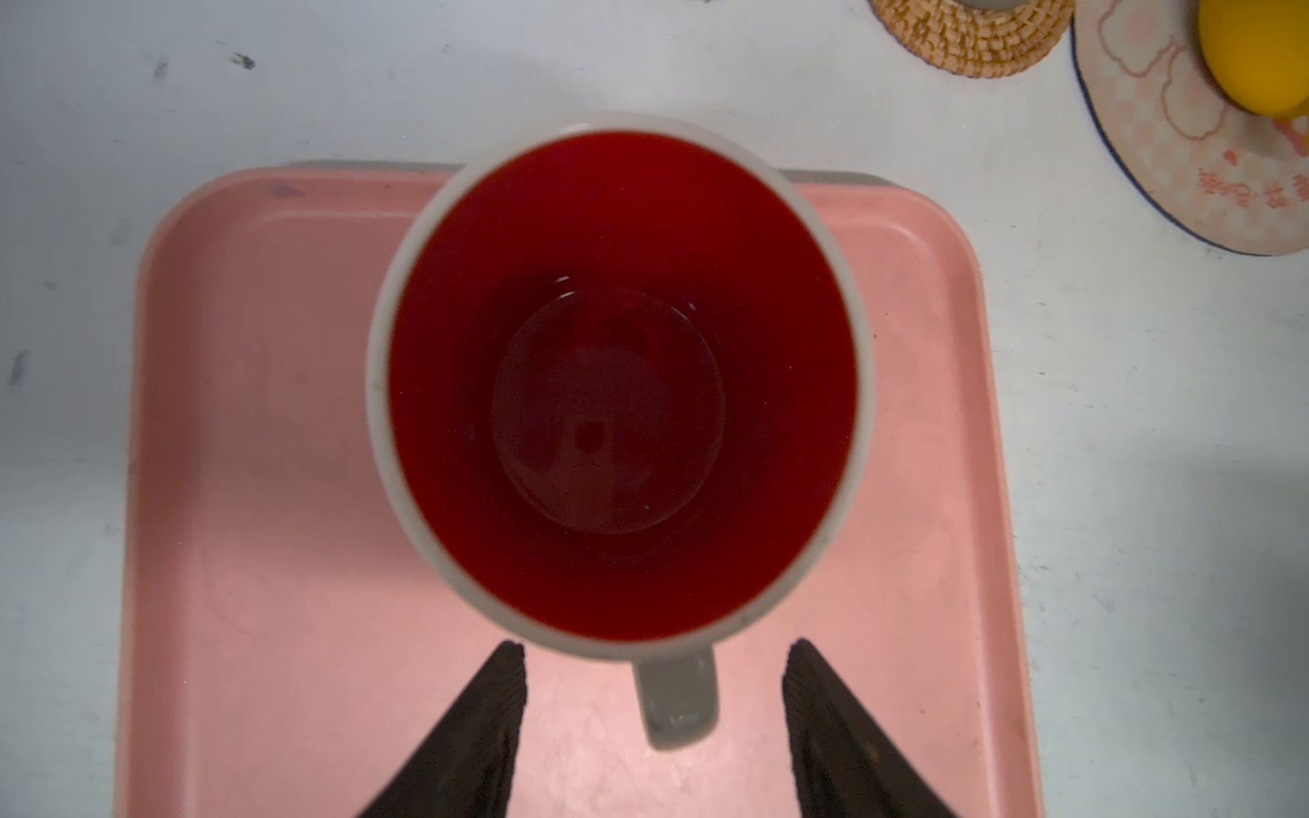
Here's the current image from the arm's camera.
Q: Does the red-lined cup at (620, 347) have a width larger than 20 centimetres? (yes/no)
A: No.
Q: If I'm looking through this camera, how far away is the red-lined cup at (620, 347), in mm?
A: ~154 millimetres.
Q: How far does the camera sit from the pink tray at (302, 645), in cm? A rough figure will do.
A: ~14 centimetres.
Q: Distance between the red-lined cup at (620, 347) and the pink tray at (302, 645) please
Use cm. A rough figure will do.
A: ~13 centimetres.
